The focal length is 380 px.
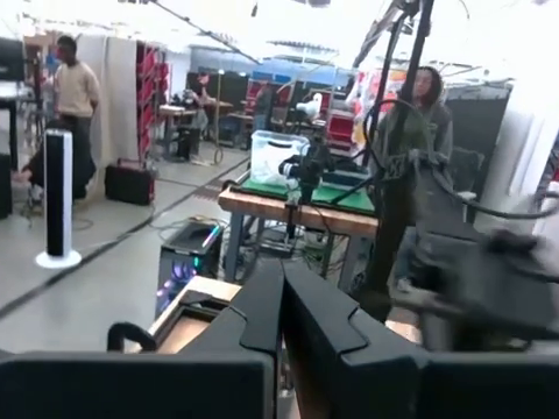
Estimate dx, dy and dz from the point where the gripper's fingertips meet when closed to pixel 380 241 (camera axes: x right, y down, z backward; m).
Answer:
(0.168, 0.035, -0.546)

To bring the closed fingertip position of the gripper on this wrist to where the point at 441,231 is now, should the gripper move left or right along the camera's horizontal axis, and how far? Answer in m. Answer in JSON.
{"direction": "right", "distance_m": 0.161}

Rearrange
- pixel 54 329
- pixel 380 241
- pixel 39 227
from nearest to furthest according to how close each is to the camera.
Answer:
pixel 380 241
pixel 54 329
pixel 39 227

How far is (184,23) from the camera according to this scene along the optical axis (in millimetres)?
5019

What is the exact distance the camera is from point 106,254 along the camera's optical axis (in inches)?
113.49

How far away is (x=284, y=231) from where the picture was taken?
11.483 ft

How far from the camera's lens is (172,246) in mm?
1967

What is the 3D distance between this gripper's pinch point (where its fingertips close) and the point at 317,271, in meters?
2.85

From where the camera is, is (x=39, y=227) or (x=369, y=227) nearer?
(x=369, y=227)

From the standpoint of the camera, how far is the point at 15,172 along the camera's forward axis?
3550 mm

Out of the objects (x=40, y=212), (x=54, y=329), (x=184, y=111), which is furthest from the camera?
(x=184, y=111)

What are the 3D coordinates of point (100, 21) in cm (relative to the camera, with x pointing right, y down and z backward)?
(-216.5, -228.0, -439.5)

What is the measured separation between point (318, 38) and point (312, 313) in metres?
5.46

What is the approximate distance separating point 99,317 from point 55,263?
2.560ft

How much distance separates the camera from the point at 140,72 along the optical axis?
14.666ft

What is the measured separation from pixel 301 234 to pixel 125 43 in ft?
9.88

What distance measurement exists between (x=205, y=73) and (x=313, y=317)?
19.231ft

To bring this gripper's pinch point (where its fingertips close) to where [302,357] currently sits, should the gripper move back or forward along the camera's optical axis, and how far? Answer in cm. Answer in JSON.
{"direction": "back", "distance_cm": 2.9}

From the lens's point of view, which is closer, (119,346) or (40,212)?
(119,346)

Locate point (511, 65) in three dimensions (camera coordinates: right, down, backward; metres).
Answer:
(2.883, -1.792, -4.905)

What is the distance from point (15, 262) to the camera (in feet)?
8.23

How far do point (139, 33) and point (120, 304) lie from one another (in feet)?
12.61

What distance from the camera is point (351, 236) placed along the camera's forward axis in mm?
1819

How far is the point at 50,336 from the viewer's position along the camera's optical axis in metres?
1.88

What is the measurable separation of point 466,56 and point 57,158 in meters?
4.94

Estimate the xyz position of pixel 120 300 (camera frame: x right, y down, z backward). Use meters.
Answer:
(-1.006, 0.578, -2.304)

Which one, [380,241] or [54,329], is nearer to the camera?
[380,241]
